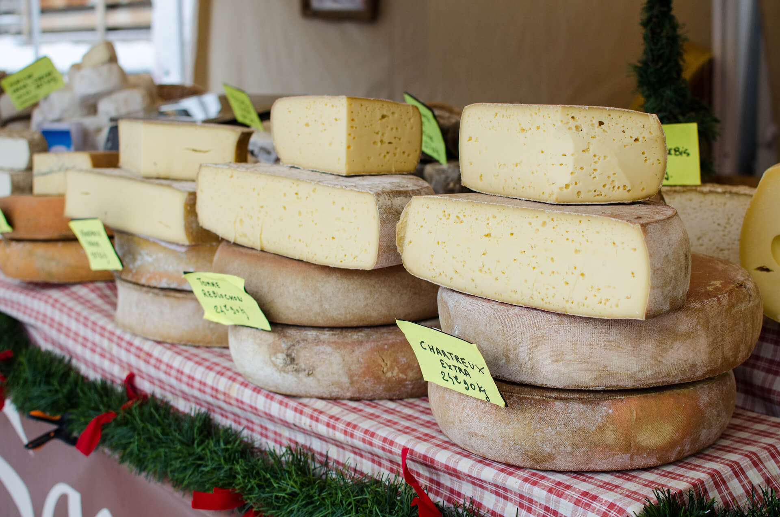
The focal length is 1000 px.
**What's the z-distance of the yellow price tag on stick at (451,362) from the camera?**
0.91 m.

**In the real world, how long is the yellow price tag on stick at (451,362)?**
0.12 m.

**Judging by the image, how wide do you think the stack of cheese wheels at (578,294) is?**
0.27 m.

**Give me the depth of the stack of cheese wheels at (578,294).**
0.86 m.

